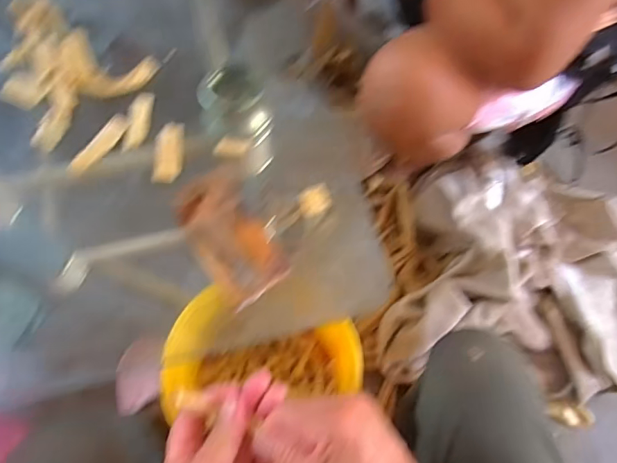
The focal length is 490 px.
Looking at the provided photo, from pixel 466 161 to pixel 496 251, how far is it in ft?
0.788

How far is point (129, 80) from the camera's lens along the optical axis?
555 mm

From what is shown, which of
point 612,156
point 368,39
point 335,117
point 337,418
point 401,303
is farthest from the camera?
point 612,156

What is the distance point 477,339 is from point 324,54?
0.749 meters

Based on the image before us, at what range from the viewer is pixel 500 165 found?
922 mm

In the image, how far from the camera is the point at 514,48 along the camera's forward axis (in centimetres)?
57.4

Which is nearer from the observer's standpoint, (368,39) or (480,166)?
(480,166)

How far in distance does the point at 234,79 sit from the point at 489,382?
422 millimetres

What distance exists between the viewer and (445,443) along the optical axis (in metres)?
0.411

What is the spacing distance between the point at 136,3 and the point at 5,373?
0.588m

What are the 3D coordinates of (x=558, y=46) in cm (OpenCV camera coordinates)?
(29.4, -21.8, 57.6)

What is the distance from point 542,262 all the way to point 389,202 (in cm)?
28.8

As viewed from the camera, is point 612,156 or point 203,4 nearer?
point 203,4

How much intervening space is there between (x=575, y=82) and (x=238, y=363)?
672 millimetres

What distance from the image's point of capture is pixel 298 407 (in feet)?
1.025

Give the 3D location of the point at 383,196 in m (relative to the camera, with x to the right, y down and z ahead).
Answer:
(0.145, -0.068, 0.955)

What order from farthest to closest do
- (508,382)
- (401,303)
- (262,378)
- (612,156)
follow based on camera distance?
(612,156) → (401,303) → (508,382) → (262,378)

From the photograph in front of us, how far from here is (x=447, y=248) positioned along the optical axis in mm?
910

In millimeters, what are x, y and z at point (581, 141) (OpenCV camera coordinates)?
(523, -172, 936)

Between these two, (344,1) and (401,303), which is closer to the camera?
(401,303)

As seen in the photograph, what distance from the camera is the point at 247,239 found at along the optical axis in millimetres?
458

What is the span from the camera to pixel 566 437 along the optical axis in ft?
2.659

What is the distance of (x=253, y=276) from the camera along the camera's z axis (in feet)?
1.455
